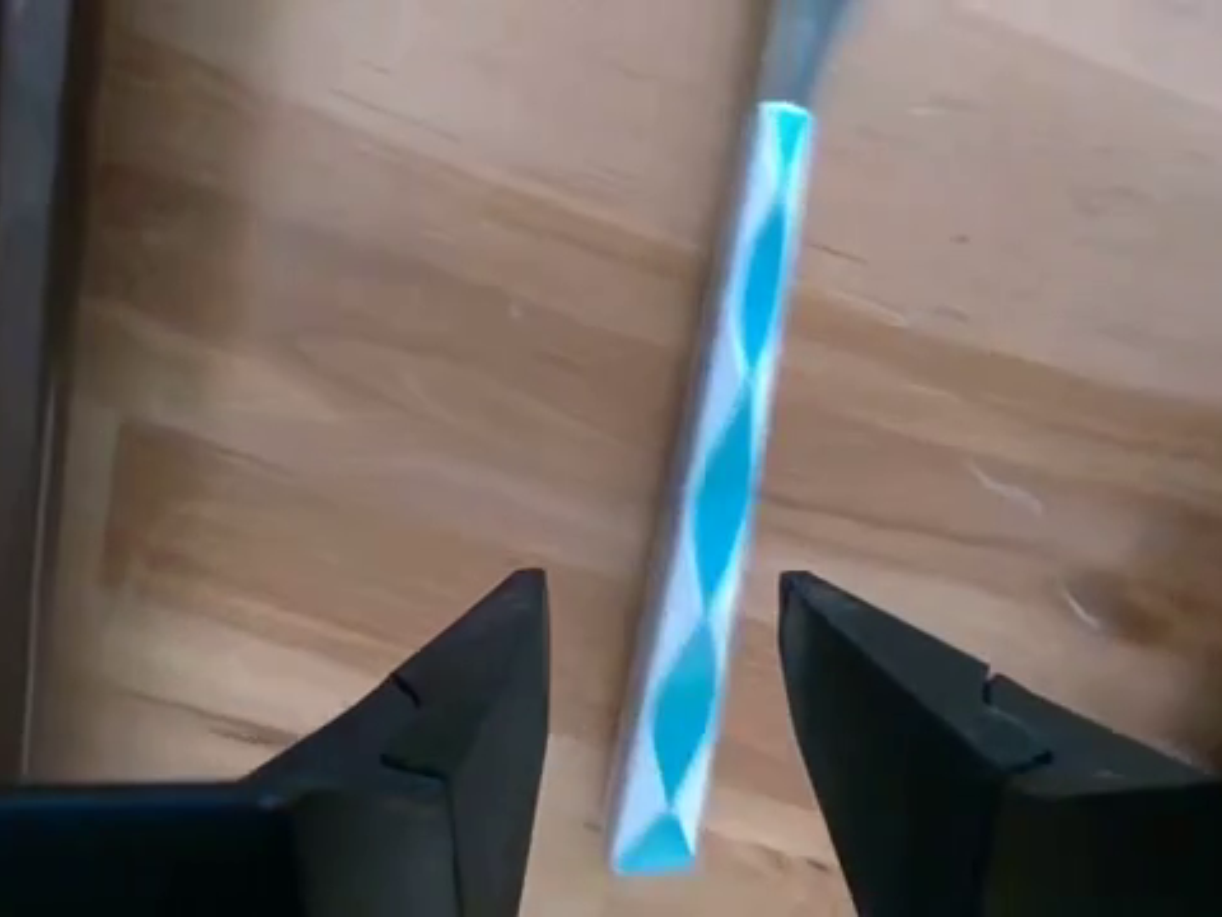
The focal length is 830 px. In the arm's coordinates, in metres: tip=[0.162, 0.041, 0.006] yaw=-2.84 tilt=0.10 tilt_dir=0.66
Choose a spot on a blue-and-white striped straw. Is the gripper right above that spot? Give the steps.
Blue-and-white striped straw: pixel (716, 459)
Spot straight below the gripper: (676, 520)
Gap right in the picture: about 0.005 m
Gap up in the picture: about 0.010 m
Picture right, in the arm's axes = (cos(yaw), sin(yaw)) = (cos(-2.84), sin(-2.84)) = (-0.955, -0.297)
Picture up, in the arm's axes = (-sin(yaw), cos(yaw)) = (0.297, -0.955)
Move = gap right * picture right + gap up * picture up = 0.005 * (-0.955, -0.297) + 0.010 * (0.297, -0.955) = (-0.002, -0.011) m
Target = tip + move = (0.162, 0.041) + (-0.002, -0.011) = (0.160, 0.030) m
Distance to move = sqrt((-0.002)^2 + (-0.011)^2) = 0.011 m
Lined up (within 0.02 m)? 0.011 < 0.02, so yes
